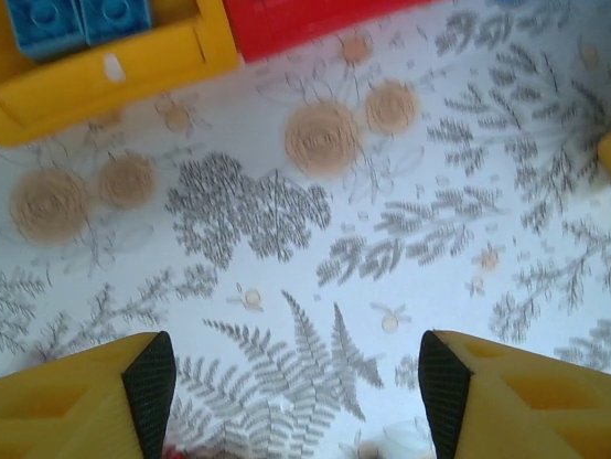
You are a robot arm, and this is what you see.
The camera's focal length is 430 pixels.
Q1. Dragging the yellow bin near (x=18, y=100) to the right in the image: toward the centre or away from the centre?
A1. Toward the centre.

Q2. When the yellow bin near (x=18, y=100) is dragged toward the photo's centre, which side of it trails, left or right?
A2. Left.

